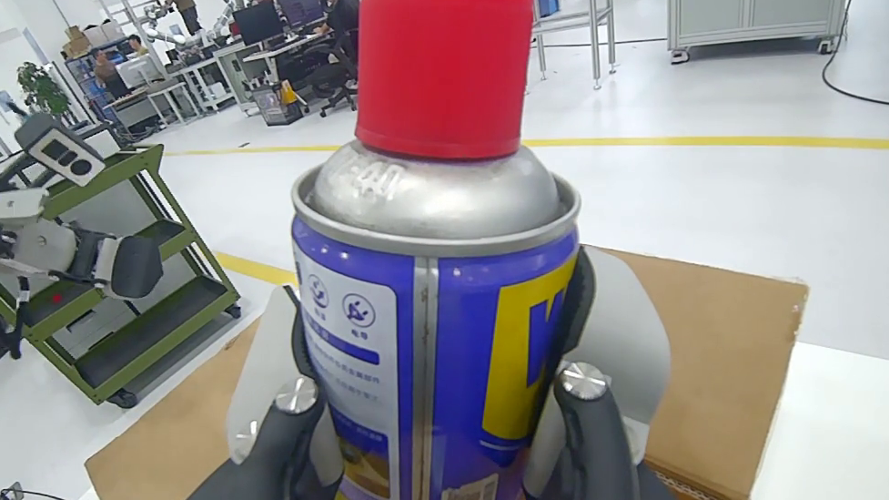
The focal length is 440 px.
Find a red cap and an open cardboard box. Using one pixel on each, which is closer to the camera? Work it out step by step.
Red cap: pixel (444, 70), depth: about 7.3 cm
Open cardboard box: pixel (698, 334), depth: about 24.4 cm
Depths: 7.3 < 24.4
Answer: red cap
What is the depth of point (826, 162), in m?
1.634
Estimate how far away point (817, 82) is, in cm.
210.8
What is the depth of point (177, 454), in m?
0.344
